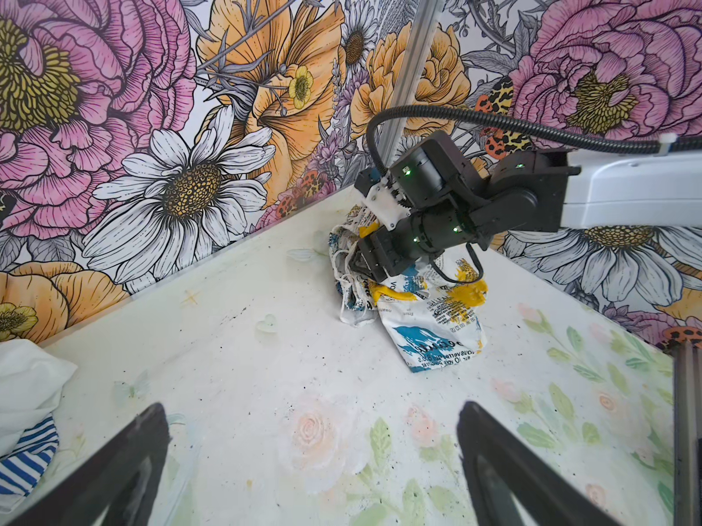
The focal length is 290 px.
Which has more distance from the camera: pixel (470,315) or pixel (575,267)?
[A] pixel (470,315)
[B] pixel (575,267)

B

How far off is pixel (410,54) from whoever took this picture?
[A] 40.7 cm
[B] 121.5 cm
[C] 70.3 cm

C

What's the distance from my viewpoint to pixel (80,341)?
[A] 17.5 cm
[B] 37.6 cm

B

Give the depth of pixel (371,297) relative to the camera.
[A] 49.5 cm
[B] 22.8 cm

A

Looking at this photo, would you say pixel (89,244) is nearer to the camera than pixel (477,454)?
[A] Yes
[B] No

B

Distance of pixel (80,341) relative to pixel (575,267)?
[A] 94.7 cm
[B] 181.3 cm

A

